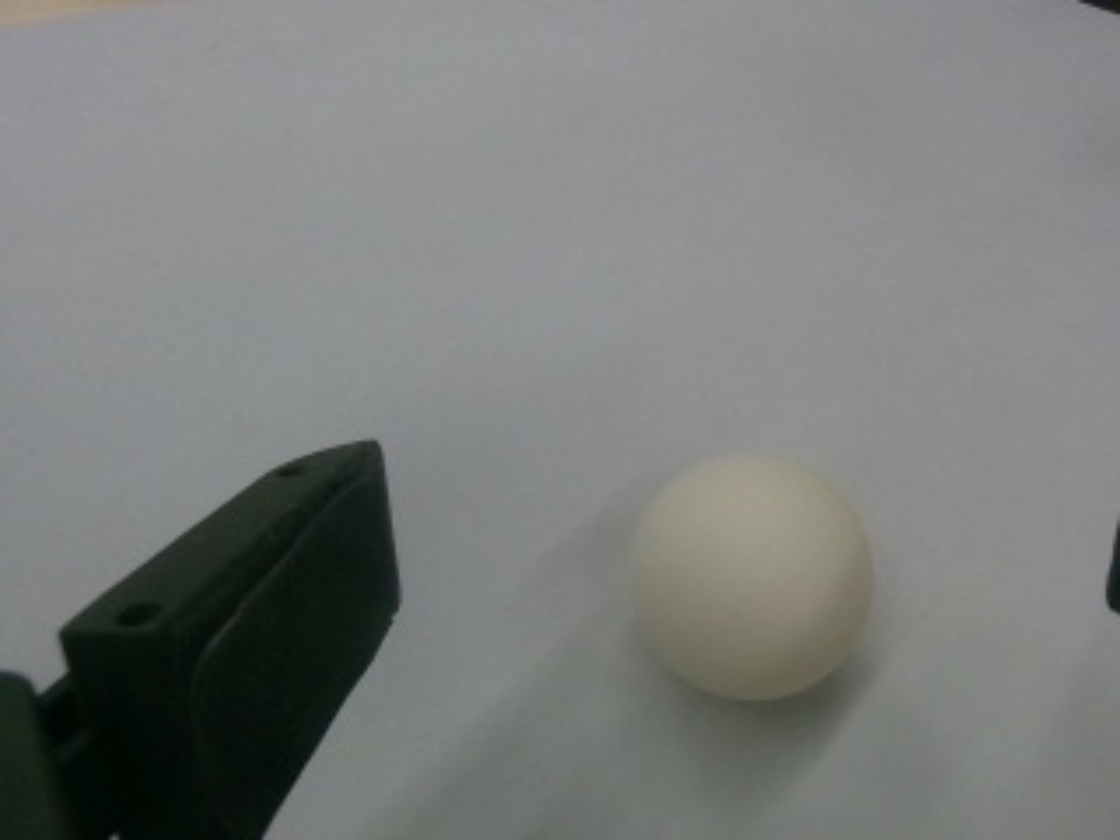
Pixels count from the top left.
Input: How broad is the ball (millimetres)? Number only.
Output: 38
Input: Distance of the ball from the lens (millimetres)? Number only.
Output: 111
